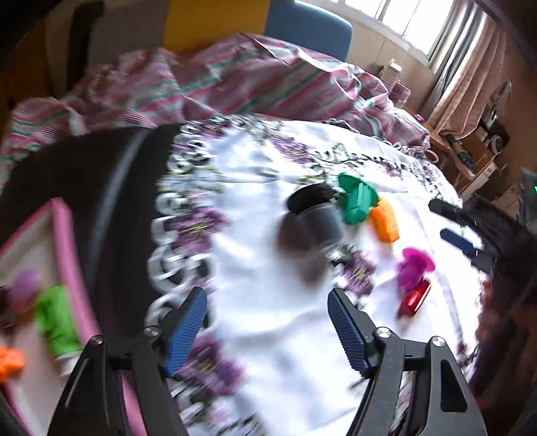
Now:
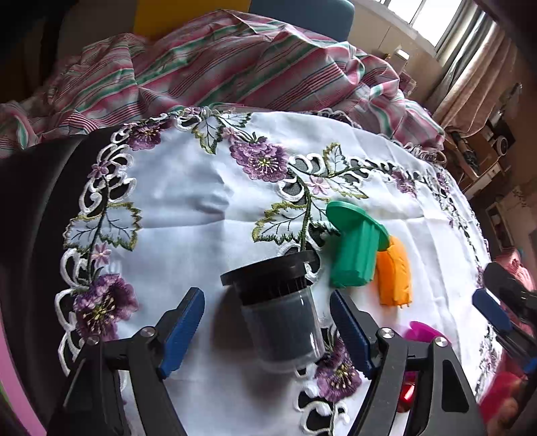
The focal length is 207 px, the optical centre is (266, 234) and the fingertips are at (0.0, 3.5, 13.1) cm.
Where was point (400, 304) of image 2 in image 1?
[392, 241]
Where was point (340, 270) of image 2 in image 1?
[349, 210]
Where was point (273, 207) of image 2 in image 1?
[305, 176]
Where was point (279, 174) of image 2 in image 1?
[306, 159]
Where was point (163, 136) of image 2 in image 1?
[226, 132]
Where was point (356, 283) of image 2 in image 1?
[360, 220]
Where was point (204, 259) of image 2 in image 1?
[269, 199]
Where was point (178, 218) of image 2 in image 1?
[248, 178]
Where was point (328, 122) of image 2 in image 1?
[335, 128]
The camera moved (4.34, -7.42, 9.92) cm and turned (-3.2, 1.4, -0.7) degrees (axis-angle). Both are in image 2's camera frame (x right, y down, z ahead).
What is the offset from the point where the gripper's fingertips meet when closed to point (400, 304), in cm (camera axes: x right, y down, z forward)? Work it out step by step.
Same point in image 1: (392, 241)
Lens distortion: too large to triangulate
Depth by eye ≈ 15.8 cm
Right of the camera ≈ 12.7 cm
Down from the camera ≈ 6.6 cm
From the fingertips = (right, down, depth) - fingertips = (12.7, 6.6, 15.8) - (0.0, 3.5, 13.1) = (12.7, 3.1, 2.7) cm
Between the fingers? no
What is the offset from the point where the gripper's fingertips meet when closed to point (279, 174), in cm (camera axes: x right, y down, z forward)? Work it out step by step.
Same point in image 1: (306, 159)
Lens distortion: too large to triangulate
Depth by eye ≈ 20.3 cm
Right of the camera ≈ 1.3 cm
Down from the camera ≈ -6.1 cm
From the fingertips = (right, down, depth) - fingertips = (1.3, -6.1, 20.3) - (0.0, 3.5, 13.1) = (1.3, -9.6, 7.2) cm
Between the fingers? no
